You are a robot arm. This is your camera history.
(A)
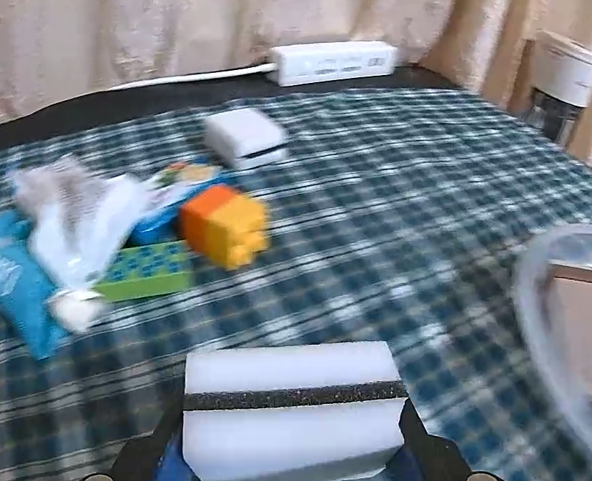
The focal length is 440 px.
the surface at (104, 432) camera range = 17.1 cm.
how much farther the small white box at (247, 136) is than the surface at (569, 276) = 10.1 cm.
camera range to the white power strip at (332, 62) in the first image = 53.5 cm.
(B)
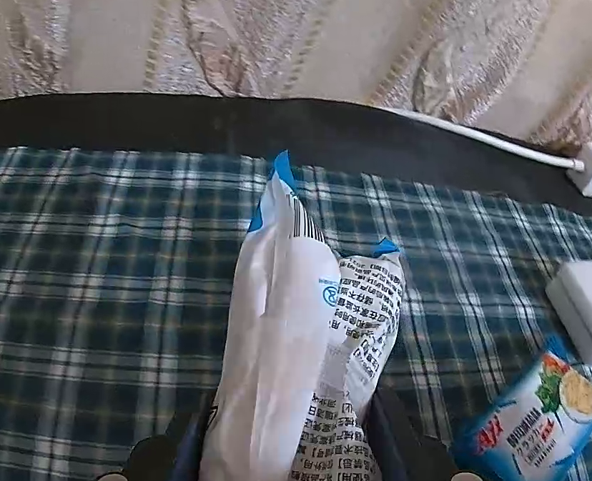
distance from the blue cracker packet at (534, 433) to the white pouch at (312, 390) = 11.7 cm.
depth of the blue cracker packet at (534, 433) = 15.1 cm.
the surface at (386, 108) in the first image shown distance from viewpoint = 48.7 cm.
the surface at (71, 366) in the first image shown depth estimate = 19.6 cm.
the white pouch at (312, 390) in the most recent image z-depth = 9.8 cm.
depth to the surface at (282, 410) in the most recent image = 9.3 cm.
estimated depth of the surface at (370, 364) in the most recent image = 10.5 cm.
